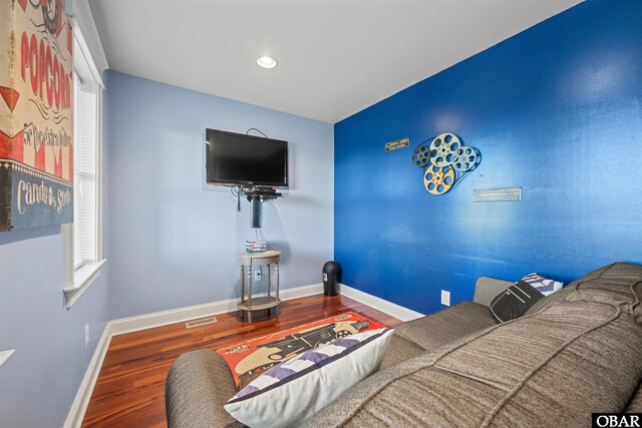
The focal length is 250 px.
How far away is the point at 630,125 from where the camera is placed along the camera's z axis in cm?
142

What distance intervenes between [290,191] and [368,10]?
2.19m

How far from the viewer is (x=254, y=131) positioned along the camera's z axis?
3.13 m

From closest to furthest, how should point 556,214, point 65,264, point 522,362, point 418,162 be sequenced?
point 522,362 < point 65,264 < point 556,214 < point 418,162

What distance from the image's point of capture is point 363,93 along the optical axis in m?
2.87

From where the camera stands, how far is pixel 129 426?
1401 millimetres

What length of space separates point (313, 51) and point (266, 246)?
7.04 ft

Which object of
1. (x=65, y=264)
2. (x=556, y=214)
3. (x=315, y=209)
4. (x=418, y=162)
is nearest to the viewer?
(x=65, y=264)

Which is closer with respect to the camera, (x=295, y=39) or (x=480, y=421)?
(x=480, y=421)

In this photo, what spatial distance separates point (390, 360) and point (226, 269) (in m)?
2.28

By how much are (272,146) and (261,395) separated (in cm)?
294

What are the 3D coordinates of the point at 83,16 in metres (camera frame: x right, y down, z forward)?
(-1.51, -1.26, 1.57)

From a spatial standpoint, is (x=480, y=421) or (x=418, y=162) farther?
(x=418, y=162)

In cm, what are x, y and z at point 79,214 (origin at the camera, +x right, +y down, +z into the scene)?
(-180, 0, 184)

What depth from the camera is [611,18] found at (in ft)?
4.87

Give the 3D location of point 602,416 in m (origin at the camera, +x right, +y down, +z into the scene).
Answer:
(0.46, 0.33, 0.40)

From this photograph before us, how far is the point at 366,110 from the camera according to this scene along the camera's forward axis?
10.6 feet

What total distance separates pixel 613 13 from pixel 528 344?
220 centimetres

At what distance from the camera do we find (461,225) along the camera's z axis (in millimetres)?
2227

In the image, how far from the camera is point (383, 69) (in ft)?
7.80

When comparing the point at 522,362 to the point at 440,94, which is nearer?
the point at 522,362

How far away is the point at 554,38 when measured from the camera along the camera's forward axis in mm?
1704

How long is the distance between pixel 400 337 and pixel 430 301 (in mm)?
1164
